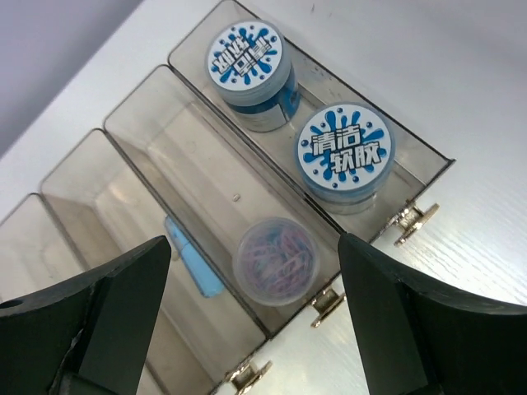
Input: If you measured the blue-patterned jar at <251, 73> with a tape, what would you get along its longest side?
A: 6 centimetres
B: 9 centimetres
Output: B
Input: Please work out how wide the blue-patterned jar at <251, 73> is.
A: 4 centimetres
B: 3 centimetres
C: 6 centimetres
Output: C
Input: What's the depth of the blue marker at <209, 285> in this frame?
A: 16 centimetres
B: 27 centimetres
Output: B
